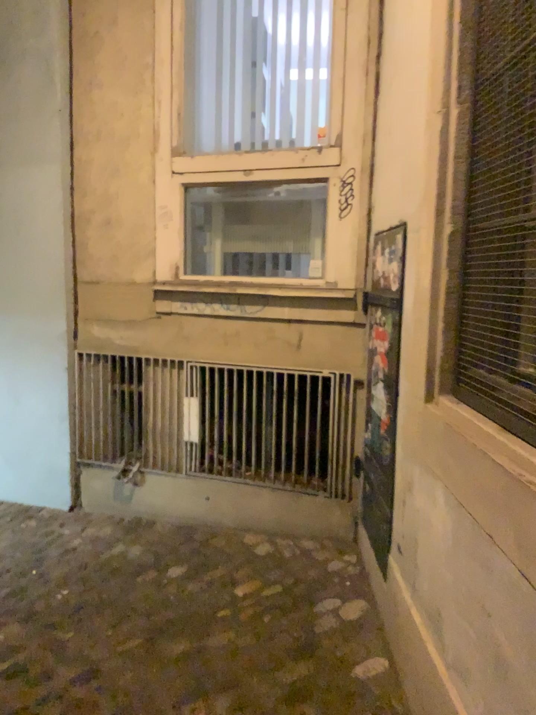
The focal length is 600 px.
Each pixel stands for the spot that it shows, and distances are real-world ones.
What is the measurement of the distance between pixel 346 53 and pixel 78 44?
1393mm

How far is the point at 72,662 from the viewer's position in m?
2.01

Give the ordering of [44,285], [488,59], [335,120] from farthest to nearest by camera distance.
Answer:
[44,285] → [335,120] → [488,59]

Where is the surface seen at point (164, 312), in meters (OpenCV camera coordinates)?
(-0.51, -0.19, 3.00)

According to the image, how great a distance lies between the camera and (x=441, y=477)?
4.98ft

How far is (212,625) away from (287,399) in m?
1.09

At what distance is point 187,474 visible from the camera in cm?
309

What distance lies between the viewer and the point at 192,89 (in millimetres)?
3025

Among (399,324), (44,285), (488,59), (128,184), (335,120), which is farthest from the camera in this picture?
(44,285)

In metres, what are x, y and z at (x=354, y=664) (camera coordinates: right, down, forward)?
(0.28, 1.01, 1.92)

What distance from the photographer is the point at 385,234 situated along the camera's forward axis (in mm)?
2395

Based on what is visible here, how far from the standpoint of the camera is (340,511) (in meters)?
2.77

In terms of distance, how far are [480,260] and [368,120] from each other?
4.18 ft

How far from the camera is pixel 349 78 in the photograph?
253 centimetres

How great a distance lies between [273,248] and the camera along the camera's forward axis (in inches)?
114

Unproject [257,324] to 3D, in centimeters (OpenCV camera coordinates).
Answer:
(-5, -12, 282)

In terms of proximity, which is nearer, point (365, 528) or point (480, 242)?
point (480, 242)

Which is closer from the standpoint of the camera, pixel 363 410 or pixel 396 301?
pixel 396 301

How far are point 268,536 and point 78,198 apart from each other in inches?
76.9

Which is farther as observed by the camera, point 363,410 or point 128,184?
point 128,184

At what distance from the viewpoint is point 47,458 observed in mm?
3410

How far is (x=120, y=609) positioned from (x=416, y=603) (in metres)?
1.19

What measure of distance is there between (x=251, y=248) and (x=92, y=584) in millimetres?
1672
